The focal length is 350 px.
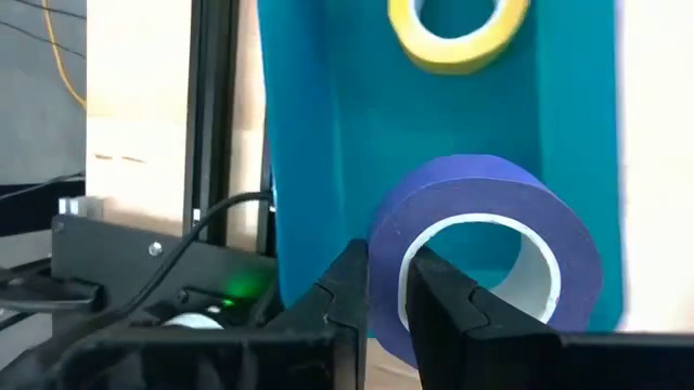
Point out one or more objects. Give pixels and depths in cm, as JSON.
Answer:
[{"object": "blue bin", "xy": [324, 129], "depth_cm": 20.0}, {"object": "yellow tape roll", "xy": [455, 43], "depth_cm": 16.0}, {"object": "purple tape roll", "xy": [489, 217], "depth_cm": 8.8}]

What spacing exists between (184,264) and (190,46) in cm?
13.7

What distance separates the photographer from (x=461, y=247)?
0.193 metres

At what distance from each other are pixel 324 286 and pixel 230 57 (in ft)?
0.632

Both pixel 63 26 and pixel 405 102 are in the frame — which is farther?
pixel 63 26

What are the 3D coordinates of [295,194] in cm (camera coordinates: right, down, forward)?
(-2.6, -0.2, 16.9)

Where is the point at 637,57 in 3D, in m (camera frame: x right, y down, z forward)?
(0.135, -0.066, 0.163)

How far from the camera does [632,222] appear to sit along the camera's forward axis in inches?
6.69

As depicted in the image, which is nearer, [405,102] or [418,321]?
[418,321]

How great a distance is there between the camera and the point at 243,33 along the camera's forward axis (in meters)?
0.219

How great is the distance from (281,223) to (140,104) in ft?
0.554

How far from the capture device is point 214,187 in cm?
22.0

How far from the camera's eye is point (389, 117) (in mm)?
198

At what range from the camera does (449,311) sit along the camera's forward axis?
0.207 ft

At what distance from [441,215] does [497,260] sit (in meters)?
0.119

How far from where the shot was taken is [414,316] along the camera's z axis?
0.268ft

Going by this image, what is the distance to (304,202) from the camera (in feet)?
0.580

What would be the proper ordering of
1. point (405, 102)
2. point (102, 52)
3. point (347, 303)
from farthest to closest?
1. point (102, 52)
2. point (405, 102)
3. point (347, 303)
